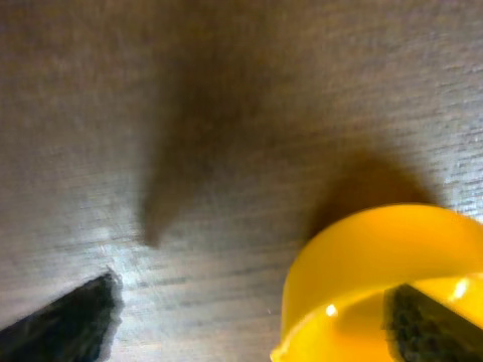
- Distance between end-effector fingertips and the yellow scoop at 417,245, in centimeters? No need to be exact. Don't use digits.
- five centimetres
